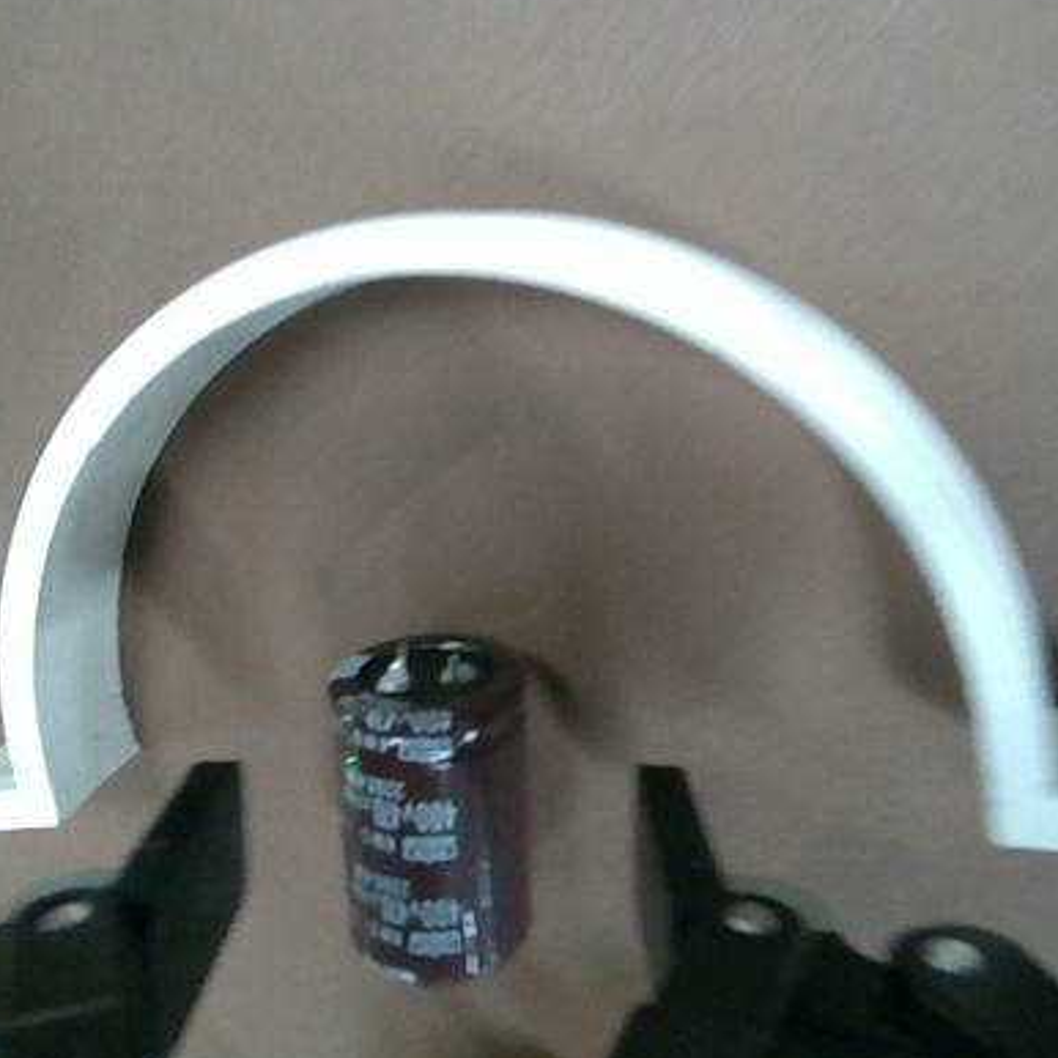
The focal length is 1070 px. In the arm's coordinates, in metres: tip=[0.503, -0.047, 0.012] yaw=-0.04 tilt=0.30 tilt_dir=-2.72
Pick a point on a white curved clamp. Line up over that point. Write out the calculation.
White curved clamp: pixel (522, 269)
Going straight down, the gripper lands at: (435, 851)
Gap right in the picture ≈ 0.016 m
Gap up in the picture ≈ 0.089 m
Picture right, in the arm's axes = (cos(yaw), sin(yaw)) = (cos(-0.04), sin(-0.04)) = (0.999, -0.040)
Picture up, in the arm's axes = (-sin(yaw), cos(yaw)) = (0.040, 0.999)
Move = gap right · picture right + gap up · picture up = 0.016 · (0.999, -0.040) + 0.089 · (0.040, 0.999) = (0.020, 0.088) m
Goal = tip + move = (0.503, -0.047) + (0.020, 0.088) = (0.523, 0.041) m
Distance to move = √(0.020² + 0.088²) = 0.090 m
Lined up to begin with (within 0.02 m)? 0.090 ≥ 0.02, so no
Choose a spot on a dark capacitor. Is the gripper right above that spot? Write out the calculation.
Dark capacitor: pixel (426, 867)
Going straight down, the gripper lands at: (435, 851)
Gap right in the picture ≈ 0.003 m
Gap up in the picture ≈ 0.006 m
Picture right, in the arm's axes = (cos(yaw), sin(yaw)) = (cos(-0.04), sin(-0.04)) = (0.999, -0.040)
Picture up, in the arm's axes = (-sin(yaw), cos(yaw)) = (0.040, 0.999)
Move = gap right · picture right + gap up · picture up = 0.003 · (0.999, -0.040) + 0.006 · (0.040, 0.999) = (0.003, 0.006) m
Goal = tip + move = (0.503, -0.047) + (0.003, 0.006) = (0.506, -0.041) m
Distance to move = √(0.003² + 0.006²) = 0.007 m
Lined up (within 0.02 m)? 0.007 < 0.02, so yes
